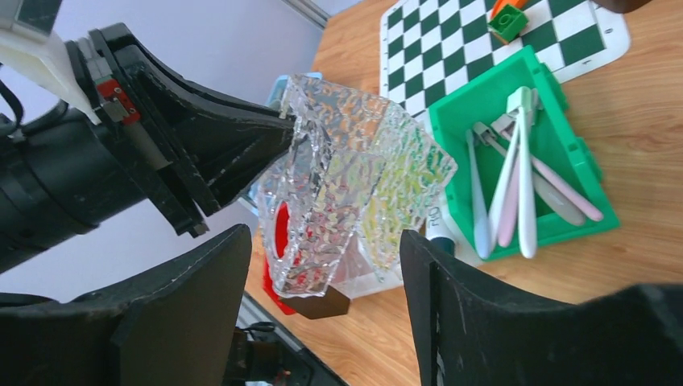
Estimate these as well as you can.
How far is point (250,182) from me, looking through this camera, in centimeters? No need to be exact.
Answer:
Roughly 22 cm from the viewpoint.
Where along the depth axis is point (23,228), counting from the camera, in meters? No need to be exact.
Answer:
0.15 m or so.
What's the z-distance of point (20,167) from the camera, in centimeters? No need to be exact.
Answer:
The camera is 15 cm from point (20,167).
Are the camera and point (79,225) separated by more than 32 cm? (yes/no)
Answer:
no
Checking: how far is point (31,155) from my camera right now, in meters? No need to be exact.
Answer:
Looks like 0.15 m.
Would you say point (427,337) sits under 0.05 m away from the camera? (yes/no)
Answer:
no
